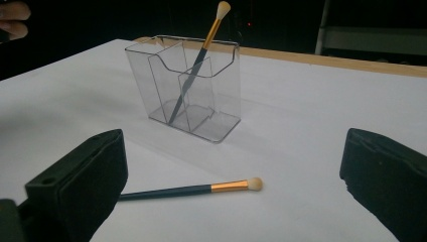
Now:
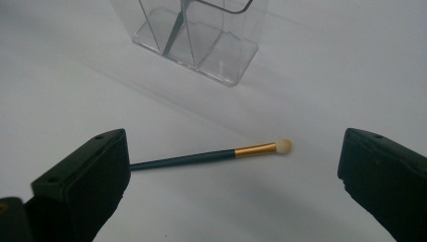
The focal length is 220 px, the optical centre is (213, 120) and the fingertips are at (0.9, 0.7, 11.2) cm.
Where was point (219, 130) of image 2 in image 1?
[202, 173]
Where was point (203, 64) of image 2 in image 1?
[197, 129]
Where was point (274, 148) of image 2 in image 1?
[246, 185]
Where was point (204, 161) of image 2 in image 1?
[184, 195]
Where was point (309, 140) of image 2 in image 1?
[279, 181]
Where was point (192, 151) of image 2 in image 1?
[176, 188]
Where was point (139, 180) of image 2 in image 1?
[128, 209]
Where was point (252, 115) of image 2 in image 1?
[231, 162]
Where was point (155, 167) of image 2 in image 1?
[142, 198]
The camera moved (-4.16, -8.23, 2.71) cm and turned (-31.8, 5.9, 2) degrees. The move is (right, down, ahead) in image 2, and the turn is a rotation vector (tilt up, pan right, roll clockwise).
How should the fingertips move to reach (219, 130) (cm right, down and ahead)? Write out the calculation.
Match in image 1: (202, 173)
Lens distortion: small
With the camera's turn undone = (202, 173) rotated by (31.8, -5.9, -2) degrees = (178, 48)
Shift in y = 48 − 130 = -82 px
Pixels from centre = 48 − 120 = -72 px
Depth = (focal length × move down − pixels from centre × move ahead) ÷ shift = (220 × (-8.23) − (-72) × 2.71) ÷ (-82) = (-1810.6 − (-195.12)) ÷ (-82) = -1615.48 ÷ (-82) = 19.7 cm
Right of the camera = (x − centre x) × depth ÷ focal length = (219 − 213) × 19.7 ÷ 220 = 0.5 cm
Down from the camera = (y − centre y) × depth ÷ focal length = (130 − 120) × 19.7 ÷ 220 = 0.9 cm
Offset = (right, down, depth) − fingertips = (0.5, 0.9, 19.7) − (0.9, 0.7, 11.2) = (-0.4, 0.2, 8.5) cm
Would the fingertips close on that exact spot? no
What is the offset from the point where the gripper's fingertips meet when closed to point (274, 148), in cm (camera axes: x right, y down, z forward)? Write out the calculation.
Match in image 1: (246, 185)
Lens distortion: small
With the camera's turn undone = (246, 185) rotated by (31.8, -5.9, -2) degrees = (222, 59)
Shift in y = 59 − 148 = -89 px
Pixels from centre = 59 − 120 = -61 px
Depth = (focal length × move down − pixels from centre × move ahead) ÷ shift = (220 × (-8.23) − (-61) × 2.71) ÷ (-89) = (-1810.6 − (-165.31)) ÷ (-89) = -1645.29 ÷ (-89) = 18.5 cm
Right of the camera = (x − centre x) × depth ÷ focal length = (274 − 213) × 18.5 ÷ 220 = 5.1 cm
Down from the camera = (y − centre y) × depth ÷ focal length = (148 − 120) × 18.5 ÷ 220 = 2.4 cm
Offset = (right, down, depth) − fingertips = (5.1, 2.4, 18.5) − (0.9, 0.7, 11.2) = (4.2, 1.7, 7.3) cm
Would the fingertips close on that exact spot? no
